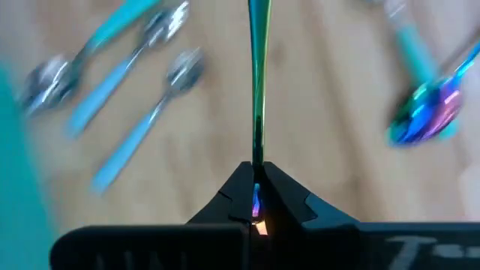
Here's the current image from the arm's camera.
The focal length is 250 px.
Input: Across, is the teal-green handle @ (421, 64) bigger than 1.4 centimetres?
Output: Yes
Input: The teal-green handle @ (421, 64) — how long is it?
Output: About 5.7 centimetres
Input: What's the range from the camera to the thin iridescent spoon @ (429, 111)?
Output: About 21.8 centimetres
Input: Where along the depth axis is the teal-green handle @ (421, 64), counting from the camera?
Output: About 23.1 centimetres
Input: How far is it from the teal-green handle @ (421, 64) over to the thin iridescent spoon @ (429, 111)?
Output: About 4.8 centimetres
